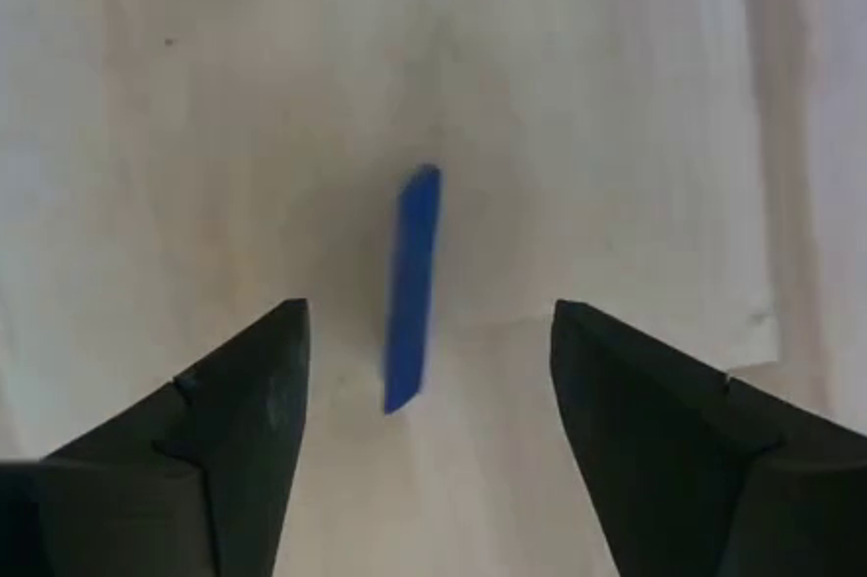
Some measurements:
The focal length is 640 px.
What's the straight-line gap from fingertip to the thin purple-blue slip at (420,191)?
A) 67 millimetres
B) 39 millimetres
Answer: B
